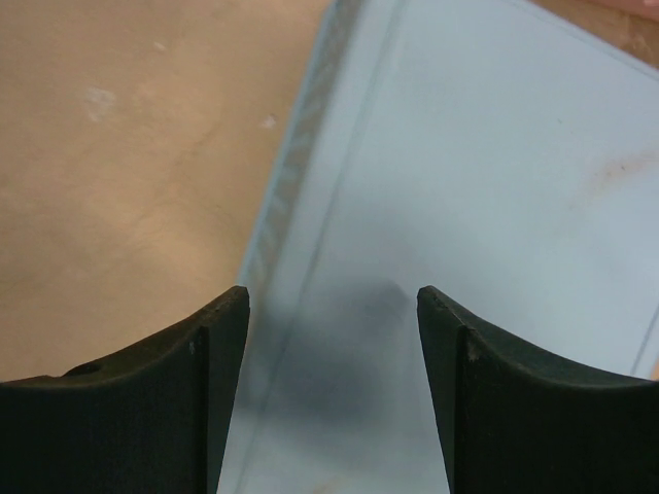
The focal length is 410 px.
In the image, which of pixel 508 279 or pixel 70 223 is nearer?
pixel 508 279

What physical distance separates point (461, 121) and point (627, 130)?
75 mm

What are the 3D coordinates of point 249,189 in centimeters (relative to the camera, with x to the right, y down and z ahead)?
(-4.7, -3.4, 22.1)

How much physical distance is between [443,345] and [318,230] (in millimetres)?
59

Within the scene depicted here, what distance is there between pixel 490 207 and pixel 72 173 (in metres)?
0.20

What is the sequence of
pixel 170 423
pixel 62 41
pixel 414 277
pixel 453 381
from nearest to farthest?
pixel 170 423 → pixel 453 381 → pixel 414 277 → pixel 62 41

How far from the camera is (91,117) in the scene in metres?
0.20

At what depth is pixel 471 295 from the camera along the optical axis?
166 mm

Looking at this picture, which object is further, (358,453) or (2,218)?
(2,218)

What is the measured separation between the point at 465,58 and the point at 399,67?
0.089 feet

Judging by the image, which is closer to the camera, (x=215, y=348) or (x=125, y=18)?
(x=215, y=348)

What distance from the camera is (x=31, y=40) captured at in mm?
188

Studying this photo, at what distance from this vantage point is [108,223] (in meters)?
0.21

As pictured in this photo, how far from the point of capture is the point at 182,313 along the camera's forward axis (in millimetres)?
226

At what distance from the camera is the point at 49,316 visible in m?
0.21

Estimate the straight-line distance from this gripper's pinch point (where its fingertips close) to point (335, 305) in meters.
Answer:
0.004

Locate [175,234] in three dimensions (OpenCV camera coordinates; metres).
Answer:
(-0.087, -0.010, 0.217)

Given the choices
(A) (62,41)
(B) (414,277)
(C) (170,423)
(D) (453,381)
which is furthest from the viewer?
(A) (62,41)

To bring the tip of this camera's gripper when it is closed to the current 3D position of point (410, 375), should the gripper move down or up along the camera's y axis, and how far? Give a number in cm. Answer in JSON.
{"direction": "down", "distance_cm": 3.3}

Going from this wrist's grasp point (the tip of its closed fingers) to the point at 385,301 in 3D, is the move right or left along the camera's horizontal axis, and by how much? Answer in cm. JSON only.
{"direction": "right", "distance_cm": 2.0}

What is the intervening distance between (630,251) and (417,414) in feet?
0.39

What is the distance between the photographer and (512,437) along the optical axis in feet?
0.23

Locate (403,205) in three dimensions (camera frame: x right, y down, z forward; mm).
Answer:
(25, -18, 151)

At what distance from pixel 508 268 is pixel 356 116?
0.09 meters

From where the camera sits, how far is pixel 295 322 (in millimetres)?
149

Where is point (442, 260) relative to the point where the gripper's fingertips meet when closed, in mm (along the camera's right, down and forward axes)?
(43, -12, 10)

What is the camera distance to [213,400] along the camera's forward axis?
0.11 meters
